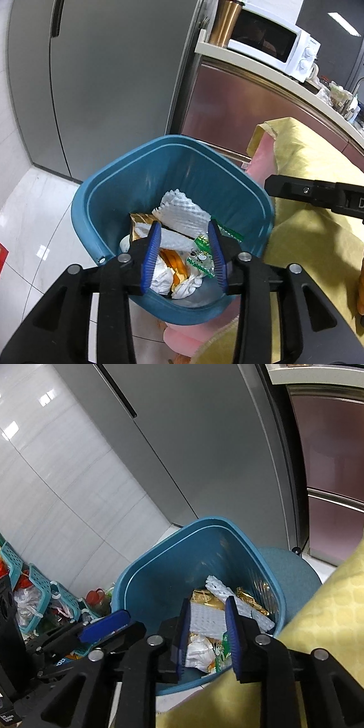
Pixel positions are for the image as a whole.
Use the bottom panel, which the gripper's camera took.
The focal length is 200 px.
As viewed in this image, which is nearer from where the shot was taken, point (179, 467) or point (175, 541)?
point (175, 541)

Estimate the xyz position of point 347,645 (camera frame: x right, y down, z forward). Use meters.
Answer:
(0.086, 0.052, 0.063)

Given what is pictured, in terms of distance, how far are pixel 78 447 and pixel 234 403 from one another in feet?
3.062

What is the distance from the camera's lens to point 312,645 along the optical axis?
0.075m

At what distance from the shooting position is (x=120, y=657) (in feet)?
0.244

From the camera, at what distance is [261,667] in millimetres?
62

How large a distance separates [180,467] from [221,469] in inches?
8.25

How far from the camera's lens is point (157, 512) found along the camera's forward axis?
1.363 meters

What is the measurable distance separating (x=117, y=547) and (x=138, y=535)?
17.3 centimetres

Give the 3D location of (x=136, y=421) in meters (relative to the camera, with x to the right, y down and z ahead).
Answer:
(-0.196, -0.494, 0.646)

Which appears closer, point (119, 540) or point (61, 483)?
point (61, 483)

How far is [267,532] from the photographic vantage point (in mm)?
687

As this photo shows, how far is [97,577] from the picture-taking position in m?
1.242

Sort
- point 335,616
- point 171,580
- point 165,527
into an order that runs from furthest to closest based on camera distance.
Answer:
1. point 165,527
2. point 171,580
3. point 335,616

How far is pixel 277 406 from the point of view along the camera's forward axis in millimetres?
355

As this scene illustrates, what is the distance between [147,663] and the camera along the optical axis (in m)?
0.063

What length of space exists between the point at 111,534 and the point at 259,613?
1.153 meters
